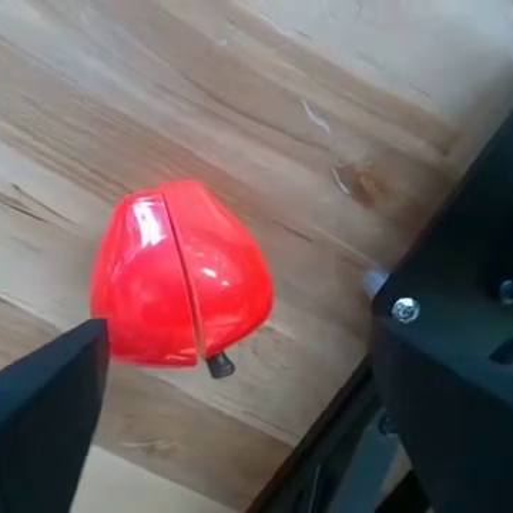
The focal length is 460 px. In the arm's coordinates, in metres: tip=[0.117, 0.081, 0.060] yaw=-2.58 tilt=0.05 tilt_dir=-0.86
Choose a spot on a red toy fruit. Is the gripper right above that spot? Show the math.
Red toy fruit: pixel (181, 280)
Spot straight below the gripper: (235, 296)
Gap right in the image ≈ -0.016 m
Gap up in the image ≈ 0.005 m
Image right, in the arm's axes = (cos(yaw), sin(yaw)) = (cos(-2.58), sin(-2.58)) = (-0.846, -0.533)
Image up, in the arm's axes = (-sin(yaw), cos(yaw)) = (0.533, -0.846)
Move = gap right × image right + gap up × image up = -0.016 × (-0.846, -0.533) + 0.005 × (0.533, -0.846) = (0.016, 0.004) m
Goal = tip + move = (0.117, 0.081) + (0.016, 0.004) = (0.133, 0.085) m
Distance to move = √(0.016² + 0.004²) = 0.016 m
Lined up (within 0.02 m)? 0.016 < 0.02, so yes
